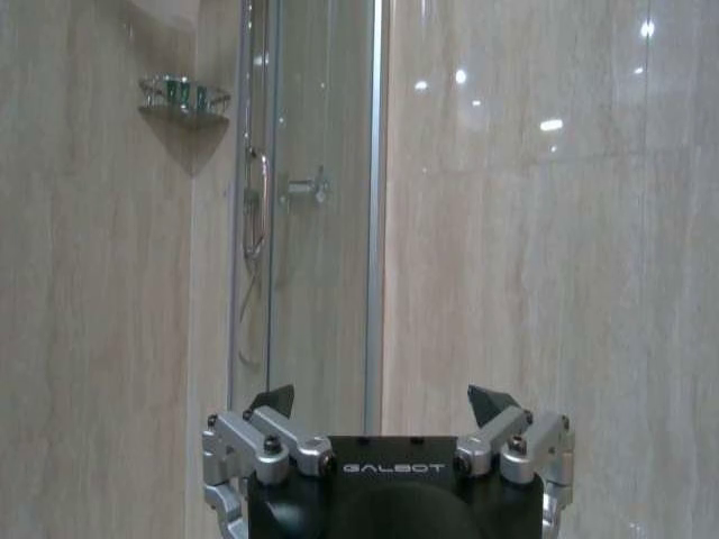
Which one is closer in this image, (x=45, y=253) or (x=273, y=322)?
(x=273, y=322)

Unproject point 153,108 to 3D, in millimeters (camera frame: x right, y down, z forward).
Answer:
(-770, -449, 1320)

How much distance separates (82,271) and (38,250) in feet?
0.375

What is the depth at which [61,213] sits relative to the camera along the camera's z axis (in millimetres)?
1097

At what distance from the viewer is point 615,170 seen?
74.1 centimetres

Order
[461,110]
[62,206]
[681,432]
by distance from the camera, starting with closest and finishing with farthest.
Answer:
[681,432] < [461,110] < [62,206]

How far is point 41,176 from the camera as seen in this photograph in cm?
106.1

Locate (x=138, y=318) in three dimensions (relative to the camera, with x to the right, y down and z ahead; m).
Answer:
(-0.795, 0.121, 1.273)

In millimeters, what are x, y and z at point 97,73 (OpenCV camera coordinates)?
(-872, -486, 1178)

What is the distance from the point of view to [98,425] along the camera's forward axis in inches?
46.07

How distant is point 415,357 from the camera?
0.954 m

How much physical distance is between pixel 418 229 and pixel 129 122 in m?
1.054

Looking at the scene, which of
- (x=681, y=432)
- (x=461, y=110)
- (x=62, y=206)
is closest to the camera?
(x=681, y=432)

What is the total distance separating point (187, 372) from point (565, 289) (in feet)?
4.236

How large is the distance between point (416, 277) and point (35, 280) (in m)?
1.095

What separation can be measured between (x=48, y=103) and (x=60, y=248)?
323mm

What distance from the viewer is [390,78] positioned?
99.1cm

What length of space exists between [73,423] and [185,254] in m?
0.544

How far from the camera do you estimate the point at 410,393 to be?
37.69 inches

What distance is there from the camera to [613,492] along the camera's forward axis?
732mm

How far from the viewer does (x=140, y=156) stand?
4.239ft

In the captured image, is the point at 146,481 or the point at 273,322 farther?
the point at 146,481
